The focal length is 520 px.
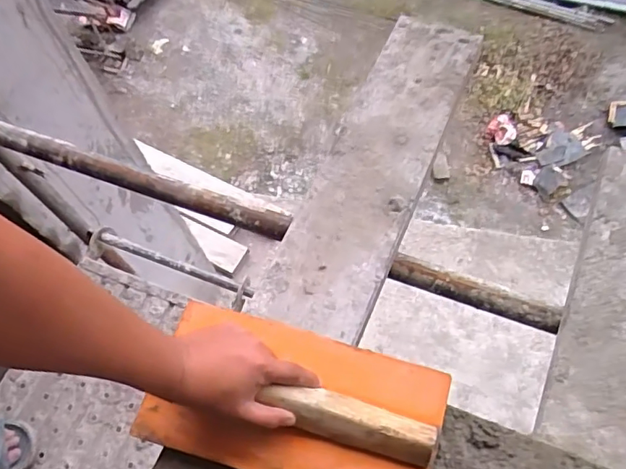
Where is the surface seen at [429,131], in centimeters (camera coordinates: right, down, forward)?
(18.1, -16.1, 80.7)

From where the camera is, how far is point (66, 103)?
1284 millimetres

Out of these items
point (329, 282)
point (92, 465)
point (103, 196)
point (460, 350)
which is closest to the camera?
point (329, 282)

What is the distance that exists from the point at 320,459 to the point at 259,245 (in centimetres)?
198.7

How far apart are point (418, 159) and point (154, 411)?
49.1 centimetres

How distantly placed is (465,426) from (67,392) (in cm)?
86.5

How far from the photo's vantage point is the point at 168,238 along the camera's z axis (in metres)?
1.872

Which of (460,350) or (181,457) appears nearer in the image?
(181,457)

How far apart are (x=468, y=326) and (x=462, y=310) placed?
0.070 m

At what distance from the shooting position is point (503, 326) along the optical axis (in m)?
2.215

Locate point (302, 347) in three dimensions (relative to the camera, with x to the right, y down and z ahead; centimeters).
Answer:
(-1.2, 13.1, 60.8)

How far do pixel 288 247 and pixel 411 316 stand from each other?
161.4 centimetres

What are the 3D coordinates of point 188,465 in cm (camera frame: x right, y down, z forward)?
(-13.8, 25.6, 58.2)

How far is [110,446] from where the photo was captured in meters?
1.063

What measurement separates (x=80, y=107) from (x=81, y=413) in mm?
741

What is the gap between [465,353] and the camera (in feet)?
7.331

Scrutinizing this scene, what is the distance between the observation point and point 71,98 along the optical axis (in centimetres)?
130.6

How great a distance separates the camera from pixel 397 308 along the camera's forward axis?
2.277 meters

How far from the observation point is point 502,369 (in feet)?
7.315

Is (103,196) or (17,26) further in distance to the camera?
(103,196)

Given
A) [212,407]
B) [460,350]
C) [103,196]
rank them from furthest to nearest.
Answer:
[460,350]
[103,196]
[212,407]

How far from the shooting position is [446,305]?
2.258 metres

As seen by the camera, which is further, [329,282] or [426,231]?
[426,231]
